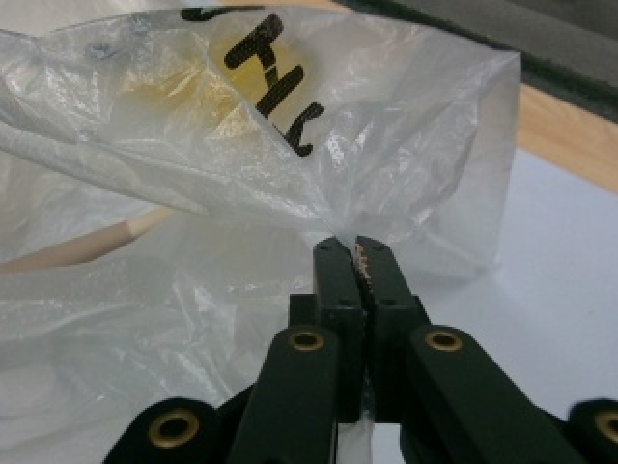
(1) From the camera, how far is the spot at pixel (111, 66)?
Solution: 15.2 cm.
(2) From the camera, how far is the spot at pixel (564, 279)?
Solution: 29.8 cm.
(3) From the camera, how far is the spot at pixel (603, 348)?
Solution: 27.4 cm.
